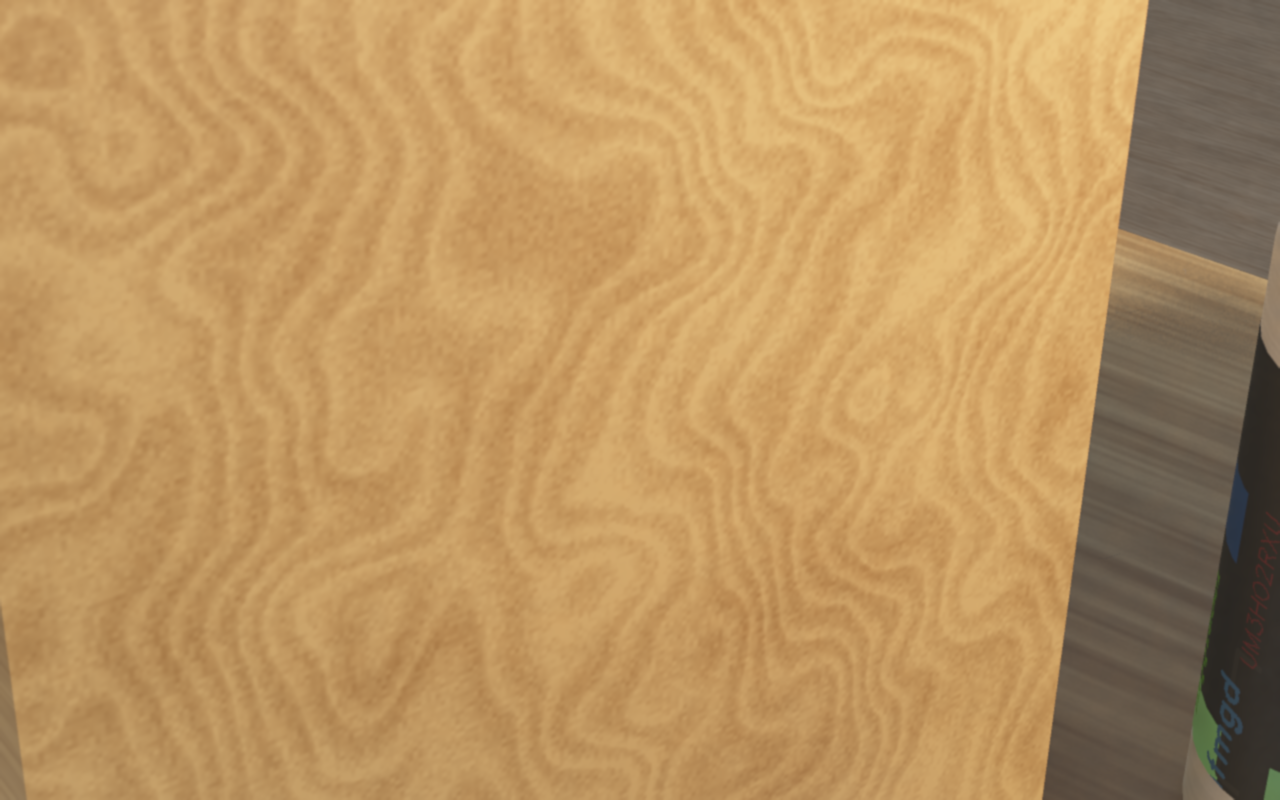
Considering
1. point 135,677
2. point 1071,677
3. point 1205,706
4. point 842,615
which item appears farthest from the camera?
point 1071,677

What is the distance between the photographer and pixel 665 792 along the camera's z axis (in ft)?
1.400

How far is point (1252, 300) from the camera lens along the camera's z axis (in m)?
0.674

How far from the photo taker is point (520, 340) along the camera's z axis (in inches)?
14.31

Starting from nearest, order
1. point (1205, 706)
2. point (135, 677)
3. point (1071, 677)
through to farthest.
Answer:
point (135, 677)
point (1205, 706)
point (1071, 677)

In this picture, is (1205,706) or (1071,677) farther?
(1071,677)

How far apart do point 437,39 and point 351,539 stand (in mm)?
70

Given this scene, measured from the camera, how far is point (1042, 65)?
399 mm

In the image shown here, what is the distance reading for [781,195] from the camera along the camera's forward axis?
1.246ft

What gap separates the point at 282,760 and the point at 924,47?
132mm

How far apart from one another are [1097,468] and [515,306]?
0.279 meters

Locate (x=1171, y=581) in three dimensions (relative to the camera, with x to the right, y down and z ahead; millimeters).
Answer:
(111, 38, 577)

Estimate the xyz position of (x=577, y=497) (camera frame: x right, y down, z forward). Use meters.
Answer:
(-0.009, 0.014, 0.384)

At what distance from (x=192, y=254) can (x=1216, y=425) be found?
0.354 metres

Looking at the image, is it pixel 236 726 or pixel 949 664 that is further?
pixel 949 664

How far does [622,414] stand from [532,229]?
0.122ft

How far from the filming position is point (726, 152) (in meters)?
0.370

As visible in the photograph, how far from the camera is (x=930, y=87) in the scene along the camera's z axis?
0.388 m

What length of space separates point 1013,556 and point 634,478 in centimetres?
9.0

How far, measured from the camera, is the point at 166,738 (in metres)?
0.359

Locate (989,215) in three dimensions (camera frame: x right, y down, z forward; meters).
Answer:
(0.052, -0.027, 0.408)

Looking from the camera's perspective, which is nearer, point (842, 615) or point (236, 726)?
point (236, 726)

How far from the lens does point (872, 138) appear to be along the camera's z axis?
385 millimetres
